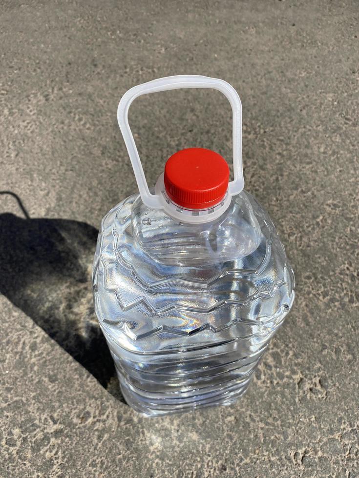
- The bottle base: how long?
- 13 centimeters.
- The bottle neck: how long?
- 5 centimeters.
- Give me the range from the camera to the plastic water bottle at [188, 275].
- I'd estimate 58 centimeters.
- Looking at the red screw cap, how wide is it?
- About 5 centimeters, judging by the image.
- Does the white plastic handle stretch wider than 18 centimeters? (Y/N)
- N
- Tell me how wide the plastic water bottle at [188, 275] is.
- Around 18 centimeters, I'd say.
